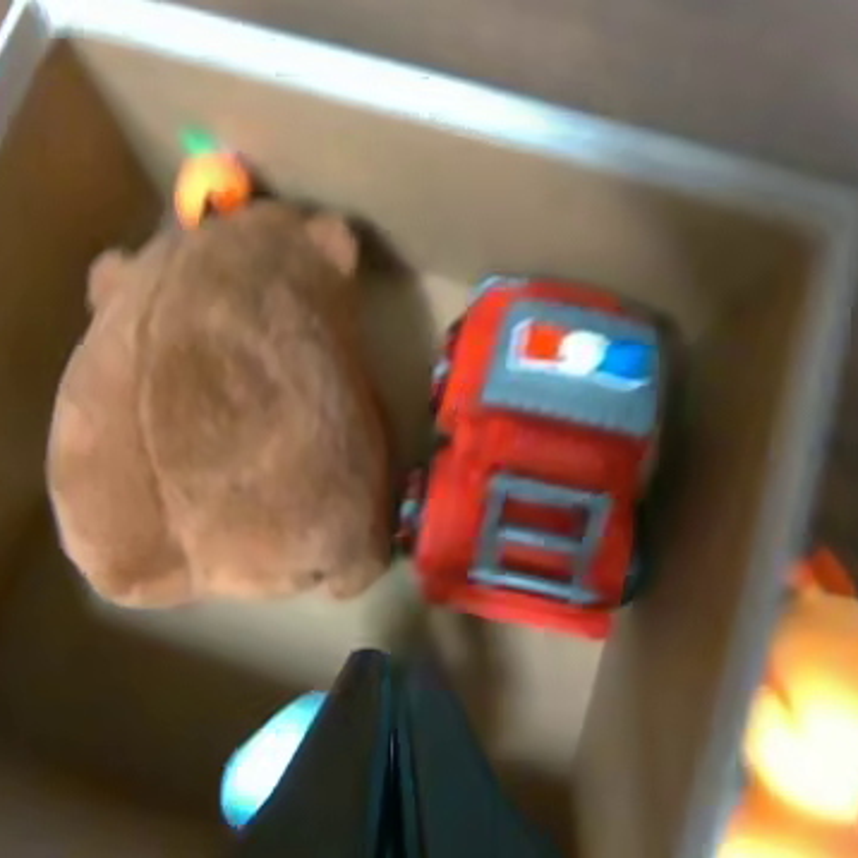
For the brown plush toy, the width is 73 mm.
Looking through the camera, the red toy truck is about 185 mm away.
